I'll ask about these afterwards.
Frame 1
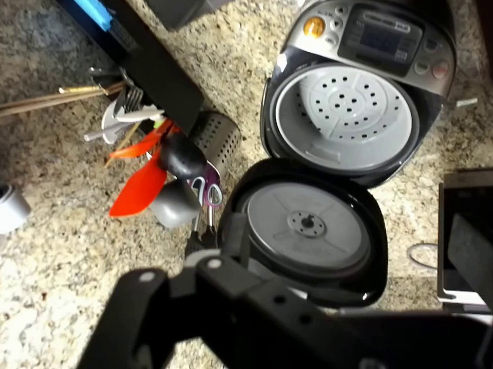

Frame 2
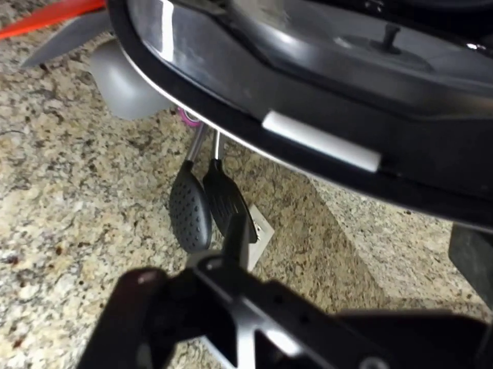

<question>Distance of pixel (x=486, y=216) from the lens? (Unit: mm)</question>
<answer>Around 117 mm.</answer>
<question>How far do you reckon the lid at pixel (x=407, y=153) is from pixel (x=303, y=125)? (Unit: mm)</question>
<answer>Around 36 mm.</answer>
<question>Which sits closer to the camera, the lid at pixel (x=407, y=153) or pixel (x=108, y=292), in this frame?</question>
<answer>The lid at pixel (x=407, y=153).</answer>
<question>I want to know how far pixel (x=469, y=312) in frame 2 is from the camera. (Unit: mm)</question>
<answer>Around 787 mm.</answer>
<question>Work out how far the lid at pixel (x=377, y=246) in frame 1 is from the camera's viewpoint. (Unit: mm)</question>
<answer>Around 517 mm.</answer>
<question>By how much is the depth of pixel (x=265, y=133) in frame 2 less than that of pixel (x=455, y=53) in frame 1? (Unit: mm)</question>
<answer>287 mm.</answer>
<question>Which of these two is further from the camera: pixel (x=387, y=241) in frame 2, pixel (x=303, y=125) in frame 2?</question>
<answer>Pixel (x=387, y=241) in frame 2.</answer>
